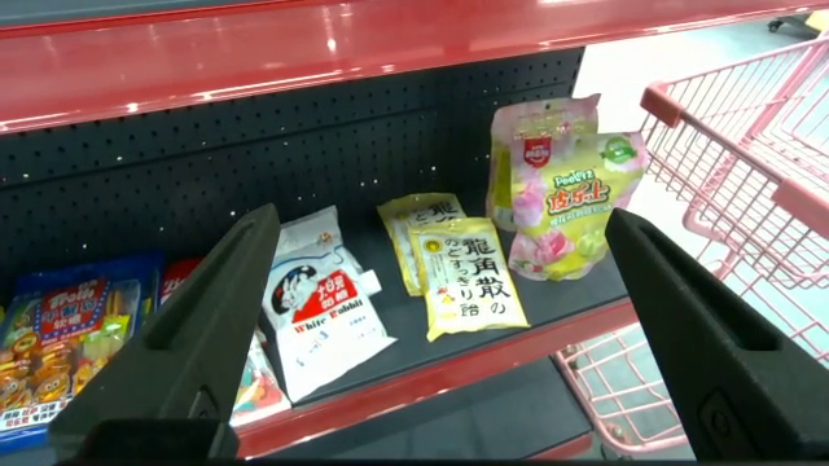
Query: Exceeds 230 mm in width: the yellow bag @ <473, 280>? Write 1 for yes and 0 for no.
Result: 0
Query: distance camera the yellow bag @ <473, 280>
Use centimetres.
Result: Roughly 57.3 cm from the viewpoint.
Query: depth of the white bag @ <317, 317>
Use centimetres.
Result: Estimated at 51.8 cm.
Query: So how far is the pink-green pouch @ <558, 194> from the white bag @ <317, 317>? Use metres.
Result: It comes to 0.333 m.
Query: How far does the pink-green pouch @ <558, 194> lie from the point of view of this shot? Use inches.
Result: I'd estimate 20.8 in.
